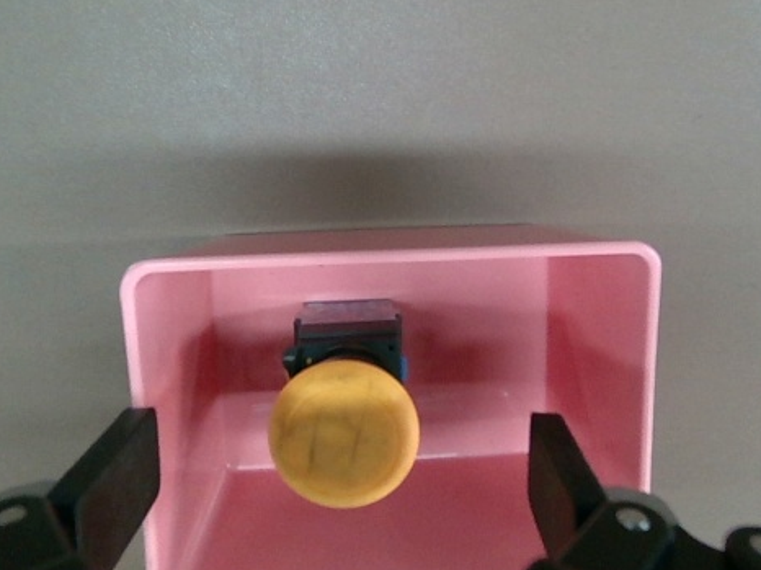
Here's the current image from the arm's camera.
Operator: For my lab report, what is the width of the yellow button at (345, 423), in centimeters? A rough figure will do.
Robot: Around 4 cm.
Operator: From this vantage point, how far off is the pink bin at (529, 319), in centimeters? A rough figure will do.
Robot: Around 25 cm.
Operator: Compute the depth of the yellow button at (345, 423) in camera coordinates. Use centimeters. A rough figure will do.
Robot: Around 15 cm.
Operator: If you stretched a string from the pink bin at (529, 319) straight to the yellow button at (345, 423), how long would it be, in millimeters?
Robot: Around 114 mm.
